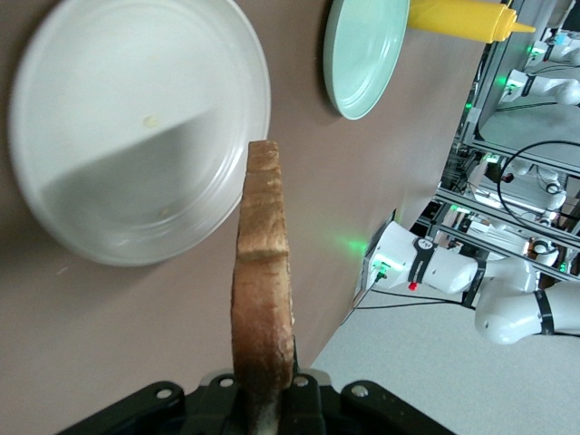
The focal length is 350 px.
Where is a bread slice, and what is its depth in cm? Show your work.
Pixel: (263, 339)
Endpoints: (232, 289), (289, 287)
Apparent span = sqrt((289 - 232)**2 + (289 - 287)**2) = 57 px
Actual span ~ 1.8 cm
Distance = focal length * actual span / apparent span = 350 * 1.8 / 57 = 11.1 cm
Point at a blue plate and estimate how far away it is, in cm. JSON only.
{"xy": [365, 29], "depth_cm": 44.6}
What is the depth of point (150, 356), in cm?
35.6
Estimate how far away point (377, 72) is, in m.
0.504
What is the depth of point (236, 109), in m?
0.306
